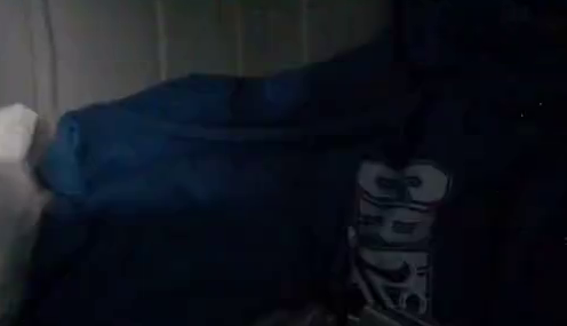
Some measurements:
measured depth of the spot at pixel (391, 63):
22 cm
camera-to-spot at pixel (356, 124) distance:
21 cm
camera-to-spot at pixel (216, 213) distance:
20 cm
